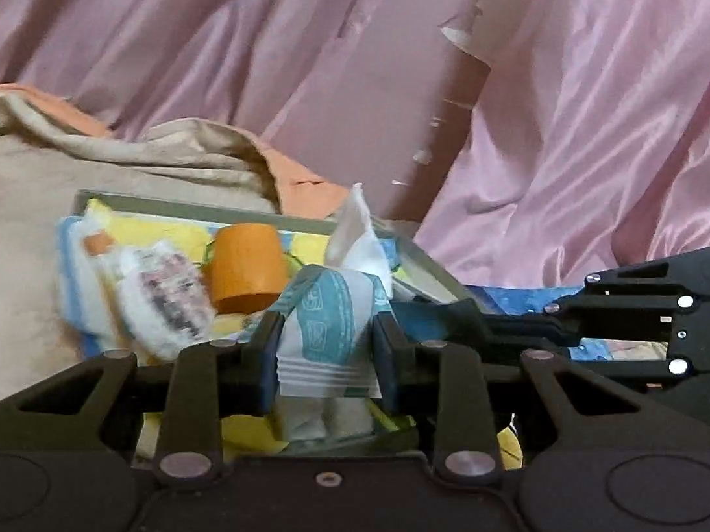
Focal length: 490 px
- What's the orange cup located at (249, 265)'s width? Use centimeters.
= 4.6
- what is distance of the orange cup located at (249, 265) to the camera
Use centimeters.
= 26.1
